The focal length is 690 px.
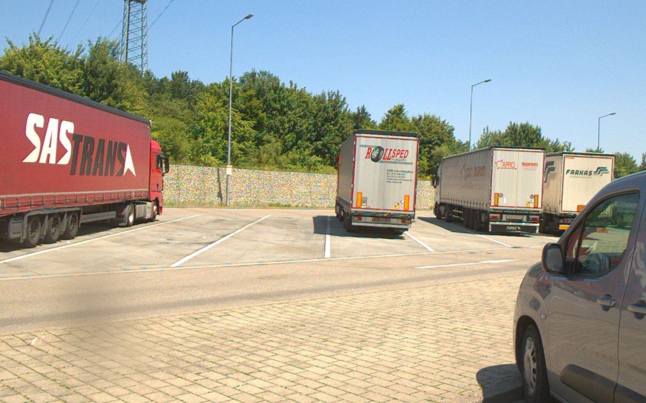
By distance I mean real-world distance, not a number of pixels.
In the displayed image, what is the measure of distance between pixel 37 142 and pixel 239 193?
105 ft

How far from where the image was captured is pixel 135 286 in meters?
11.8

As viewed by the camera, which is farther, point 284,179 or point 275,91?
point 275,91

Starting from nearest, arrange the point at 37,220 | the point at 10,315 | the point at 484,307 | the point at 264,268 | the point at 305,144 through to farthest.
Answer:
the point at 10,315
the point at 484,307
the point at 264,268
the point at 37,220
the point at 305,144

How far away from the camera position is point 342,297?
967cm

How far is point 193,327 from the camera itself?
24.3 feet

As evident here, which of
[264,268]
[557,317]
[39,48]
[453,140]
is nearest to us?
[557,317]

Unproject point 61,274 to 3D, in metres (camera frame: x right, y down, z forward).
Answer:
(-5.15, 1.38, 13.63)

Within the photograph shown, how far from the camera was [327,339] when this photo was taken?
6.99 meters

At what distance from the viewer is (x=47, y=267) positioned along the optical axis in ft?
48.4

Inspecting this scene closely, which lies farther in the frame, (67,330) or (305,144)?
(305,144)

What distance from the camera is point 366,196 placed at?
2664 cm

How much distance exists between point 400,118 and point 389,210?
4463 cm

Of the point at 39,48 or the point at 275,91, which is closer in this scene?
the point at 39,48

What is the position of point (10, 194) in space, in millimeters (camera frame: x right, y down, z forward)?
(-7295, -161, 16214)

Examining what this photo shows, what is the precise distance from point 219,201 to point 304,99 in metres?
14.9

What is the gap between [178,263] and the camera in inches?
636

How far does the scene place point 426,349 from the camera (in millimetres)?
6653

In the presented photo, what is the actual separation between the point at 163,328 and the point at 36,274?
7.46m

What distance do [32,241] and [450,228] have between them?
73.8 ft

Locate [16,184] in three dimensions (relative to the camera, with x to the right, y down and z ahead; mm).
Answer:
(-7321, -385, 16584)

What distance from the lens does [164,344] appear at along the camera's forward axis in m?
6.55

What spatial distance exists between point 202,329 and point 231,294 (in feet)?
11.1
